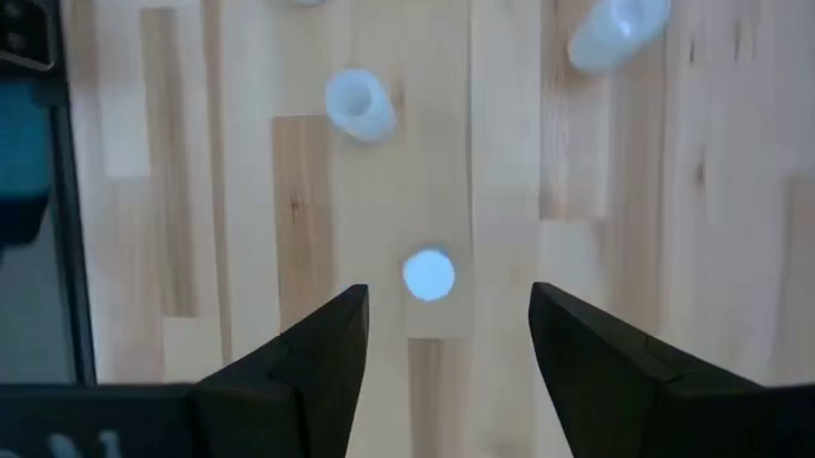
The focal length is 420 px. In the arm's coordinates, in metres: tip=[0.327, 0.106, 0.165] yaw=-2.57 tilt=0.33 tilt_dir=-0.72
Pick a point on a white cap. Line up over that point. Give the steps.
White cap: pixel (428, 271)
Where the gripper would land: (450, 259)
Error right in the picture ~ -0.012 m
Error up in the picture ~ -0.007 m
Picture right, in the arm's axes = (cos(yaw), sin(yaw)) = (cos(-2.57), sin(-2.57)) = (-0.841, -0.541)
Picture up, in the arm's axes = (-sin(yaw), cos(yaw)) = (0.541, -0.841)
Move = error right * picture right + error up * picture up = -0.012 * (-0.841, -0.541) + (-0.007) * (0.541, -0.841) = (0.006, 0.012) m
Goal = tip + move = (0.327, 0.106) + (0.006, 0.012) = (0.333, 0.118) m
Length of the move = sqrt(0.006**2 + 0.012**2) = 0.013 m
Lined up before the move (within 0.02 m)? 0.013 < 0.02, so yes
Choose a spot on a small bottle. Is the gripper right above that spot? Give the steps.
Small bottle: pixel (358, 102)
Where the gripper would land: (450, 259)
Error right in the picture ~ -0.049 m
Error up in the picture ~ 0.081 m
Picture right, in the arm's axes = (cos(yaw), sin(yaw)) = (cos(-2.57), sin(-2.57)) = (-0.841, -0.541)
Picture up, in the arm's axes = (-sin(yaw), cos(yaw)) = (0.541, -0.841)
Move = error right * picture right + error up * picture up = -0.049 * (-0.841, -0.541) + 0.081 * (0.541, -0.841) = (0.085, -0.042) m
Goal = tip + move = (0.327, 0.106) + (0.085, -0.042) = (0.412, 0.064) m
Length of the move = sqrt(0.085**2 + (-0.042)**2) = 0.095 m
Lined up (within 0.02 m)? 0.095 >= 0.02, so no
